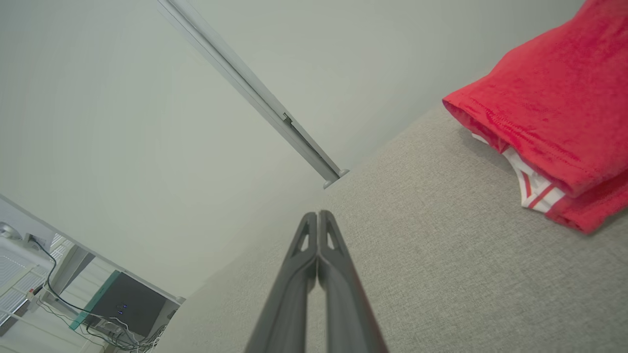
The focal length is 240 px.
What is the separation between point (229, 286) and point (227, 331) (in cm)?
12.1

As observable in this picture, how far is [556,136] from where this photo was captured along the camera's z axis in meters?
0.174

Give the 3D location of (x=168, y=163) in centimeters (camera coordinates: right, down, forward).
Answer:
(-51.2, -11.5, 84.3)

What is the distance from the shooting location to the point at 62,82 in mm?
711

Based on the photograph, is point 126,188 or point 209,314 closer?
point 209,314

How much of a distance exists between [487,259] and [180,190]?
37.50 inches

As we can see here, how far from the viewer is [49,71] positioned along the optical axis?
0.695 metres

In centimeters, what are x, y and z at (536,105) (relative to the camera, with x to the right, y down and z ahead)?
(18.6, -7.5, 19.4)

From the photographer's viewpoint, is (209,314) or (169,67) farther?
(169,67)

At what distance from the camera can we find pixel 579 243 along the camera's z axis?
0.156m

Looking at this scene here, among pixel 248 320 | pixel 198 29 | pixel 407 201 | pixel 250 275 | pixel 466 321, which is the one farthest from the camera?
pixel 198 29

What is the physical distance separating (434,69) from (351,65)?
23.5 cm

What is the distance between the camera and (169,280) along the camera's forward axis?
115.2 cm

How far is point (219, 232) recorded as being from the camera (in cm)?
99.8

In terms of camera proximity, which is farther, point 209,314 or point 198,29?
point 198,29

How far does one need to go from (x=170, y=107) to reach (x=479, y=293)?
877 mm

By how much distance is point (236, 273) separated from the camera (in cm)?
52.0

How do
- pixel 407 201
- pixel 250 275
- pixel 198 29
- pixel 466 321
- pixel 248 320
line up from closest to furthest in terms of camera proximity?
1. pixel 466 321
2. pixel 407 201
3. pixel 248 320
4. pixel 250 275
5. pixel 198 29

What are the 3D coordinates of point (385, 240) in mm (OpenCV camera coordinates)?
(82, 51, 275)

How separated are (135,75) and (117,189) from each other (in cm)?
44.3

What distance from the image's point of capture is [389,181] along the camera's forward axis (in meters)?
0.353

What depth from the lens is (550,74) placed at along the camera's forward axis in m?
0.194

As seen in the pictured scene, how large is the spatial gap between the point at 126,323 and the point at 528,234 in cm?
246.5
